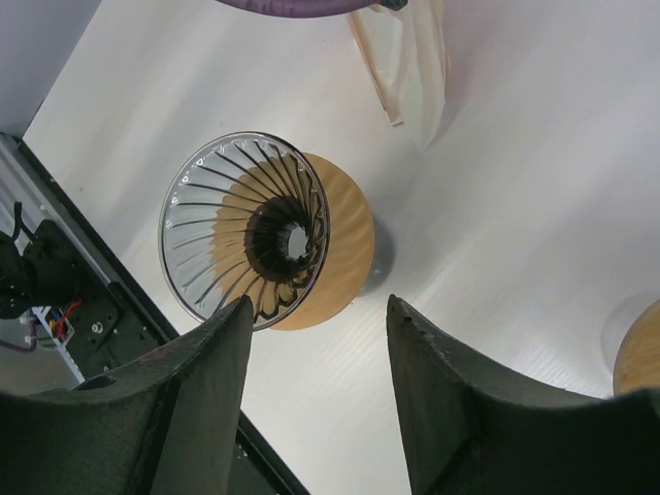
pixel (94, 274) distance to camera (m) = 0.52
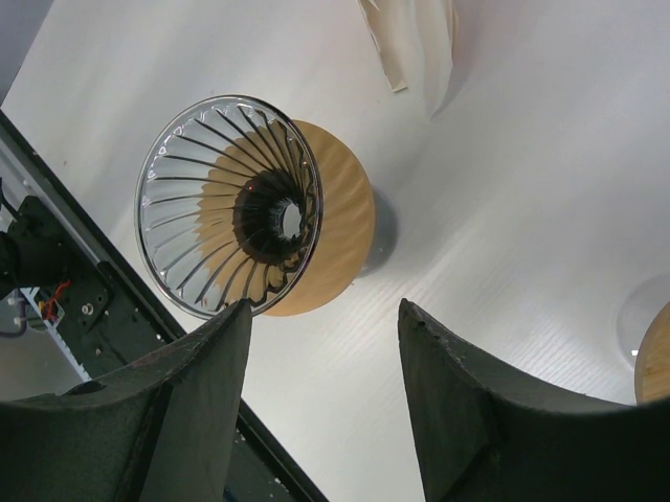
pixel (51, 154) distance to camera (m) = 0.53
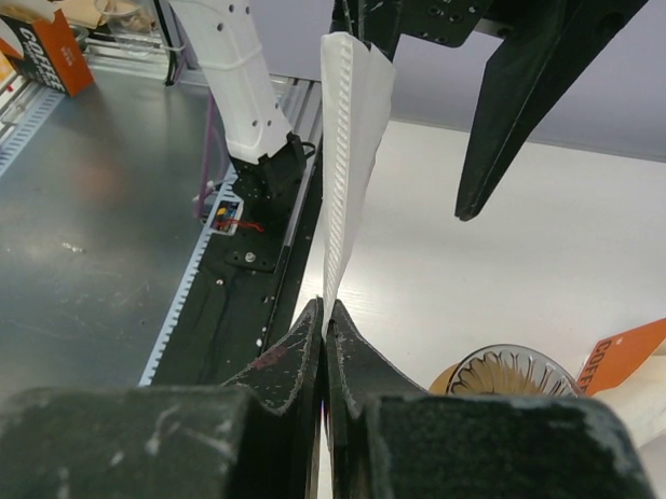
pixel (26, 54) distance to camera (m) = 0.72
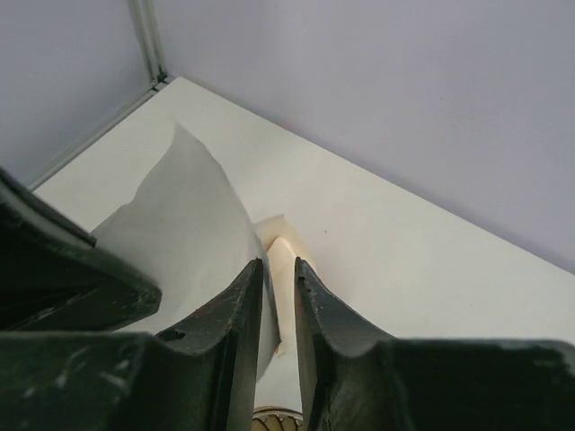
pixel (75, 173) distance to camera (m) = 0.59
